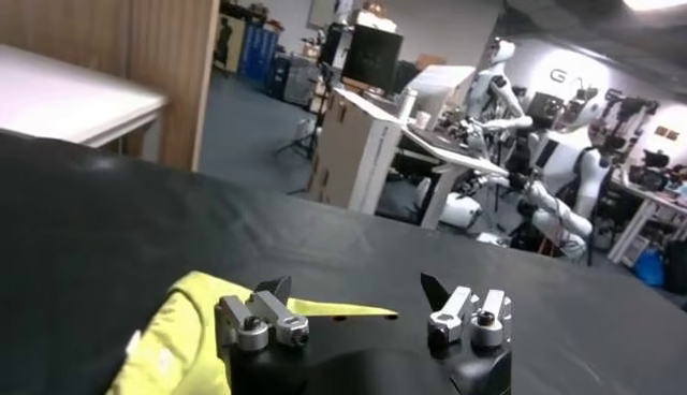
So how far away from us is pixel column 560, row 223 in this picture? Report lengths in meters.
Approximately 1.86 meters.
Looking at this photo, would you say pixel column 265, row 194 is nearer to the camera than pixel column 390, row 77?
Yes.
Depth reading at pixel column 576, row 282? Report lengths in meters.
Approximately 0.66 meters.
